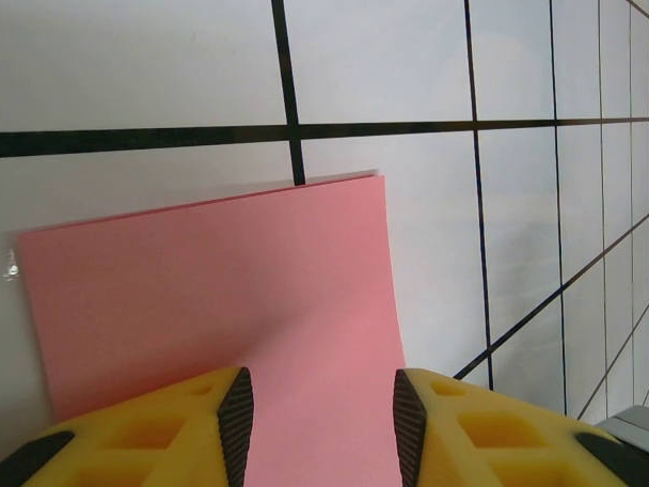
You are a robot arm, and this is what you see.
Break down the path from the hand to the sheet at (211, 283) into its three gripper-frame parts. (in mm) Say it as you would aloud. Twenty-five millimetres to the left; twenty millimetres up; ten millimetres forward.
